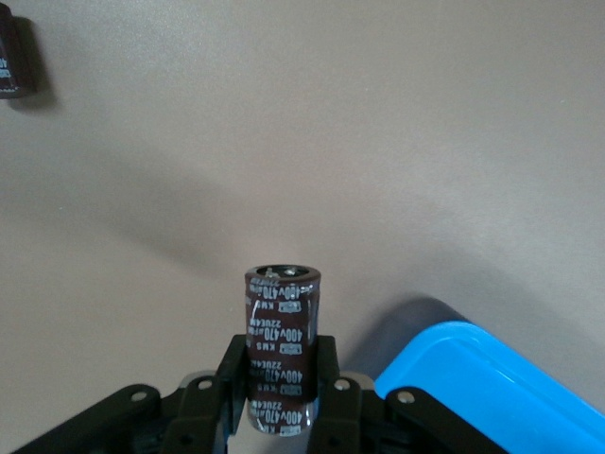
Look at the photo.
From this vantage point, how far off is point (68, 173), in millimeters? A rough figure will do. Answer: approx. 239 mm
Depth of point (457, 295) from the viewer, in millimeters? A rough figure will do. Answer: approx. 279 mm
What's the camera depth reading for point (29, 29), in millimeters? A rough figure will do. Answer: approx. 216 mm
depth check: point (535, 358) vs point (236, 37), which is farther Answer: point (535, 358)
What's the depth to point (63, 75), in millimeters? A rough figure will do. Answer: approx. 223 mm
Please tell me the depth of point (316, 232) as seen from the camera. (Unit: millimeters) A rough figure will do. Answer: approx. 260 mm
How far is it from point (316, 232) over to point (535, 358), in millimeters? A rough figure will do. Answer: approx. 214 mm
